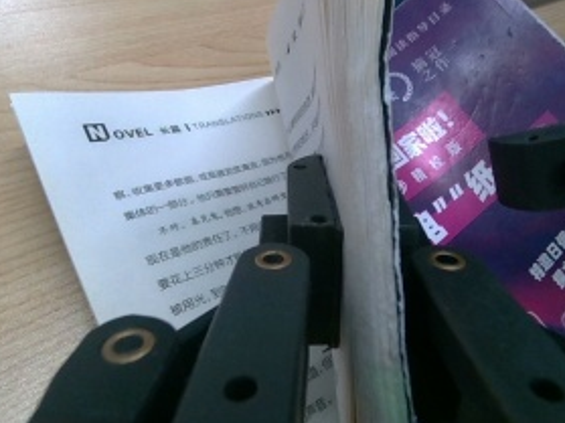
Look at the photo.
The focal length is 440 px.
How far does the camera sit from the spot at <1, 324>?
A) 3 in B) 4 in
B
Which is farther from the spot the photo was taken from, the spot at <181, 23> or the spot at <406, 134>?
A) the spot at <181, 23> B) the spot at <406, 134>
A
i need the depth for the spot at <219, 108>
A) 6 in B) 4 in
A
